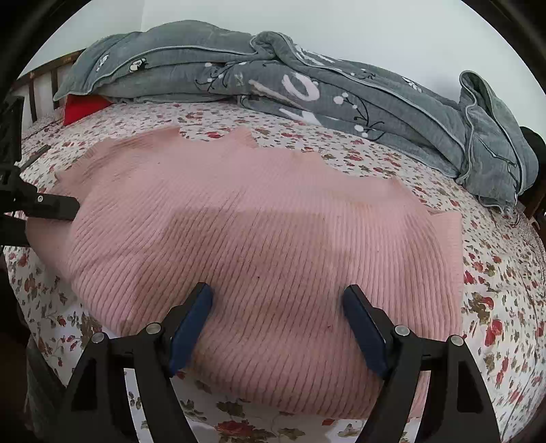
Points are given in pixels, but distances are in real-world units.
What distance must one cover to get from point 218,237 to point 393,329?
106 millimetres

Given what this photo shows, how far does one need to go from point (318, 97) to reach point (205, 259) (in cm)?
45.8

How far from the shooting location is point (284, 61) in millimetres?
406

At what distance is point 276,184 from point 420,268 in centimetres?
12.9

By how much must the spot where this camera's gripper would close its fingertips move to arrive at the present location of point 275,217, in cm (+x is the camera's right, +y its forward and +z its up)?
(-0.2, 1.1, 4.7)

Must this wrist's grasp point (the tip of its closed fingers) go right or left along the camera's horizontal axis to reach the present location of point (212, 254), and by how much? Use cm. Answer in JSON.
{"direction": "left", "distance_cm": 3.8}

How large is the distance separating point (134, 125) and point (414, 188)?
1.845 ft

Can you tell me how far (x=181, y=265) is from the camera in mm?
109

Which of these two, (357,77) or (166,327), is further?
(357,77)

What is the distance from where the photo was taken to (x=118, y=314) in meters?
0.08

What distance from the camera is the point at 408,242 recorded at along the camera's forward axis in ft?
0.43

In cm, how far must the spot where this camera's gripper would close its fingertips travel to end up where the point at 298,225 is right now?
4.4

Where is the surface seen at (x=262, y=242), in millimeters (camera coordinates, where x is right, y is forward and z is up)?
(-9, 126, -6)

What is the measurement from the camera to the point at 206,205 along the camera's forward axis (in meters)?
0.14

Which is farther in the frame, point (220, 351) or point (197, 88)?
point (197, 88)

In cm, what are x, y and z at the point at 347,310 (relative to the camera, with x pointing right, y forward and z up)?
(3.6, 9.8, -4.0)

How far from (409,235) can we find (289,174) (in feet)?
0.39

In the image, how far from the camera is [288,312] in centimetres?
9.9

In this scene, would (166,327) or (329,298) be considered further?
(329,298)

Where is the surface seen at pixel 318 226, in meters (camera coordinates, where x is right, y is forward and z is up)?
(0.028, 0.139, 0.004)

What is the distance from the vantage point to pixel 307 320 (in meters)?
0.10

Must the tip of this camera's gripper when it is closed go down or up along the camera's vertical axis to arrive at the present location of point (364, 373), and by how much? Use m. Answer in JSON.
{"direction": "down", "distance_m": 0.029}

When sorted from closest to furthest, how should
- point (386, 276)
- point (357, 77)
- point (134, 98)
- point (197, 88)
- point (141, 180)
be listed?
point (386, 276)
point (141, 180)
point (357, 77)
point (197, 88)
point (134, 98)

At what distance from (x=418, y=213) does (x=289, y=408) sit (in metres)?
0.17

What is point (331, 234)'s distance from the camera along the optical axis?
135 mm

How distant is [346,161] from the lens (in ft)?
1.03

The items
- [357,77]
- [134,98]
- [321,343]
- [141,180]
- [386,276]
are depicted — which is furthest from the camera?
[134,98]
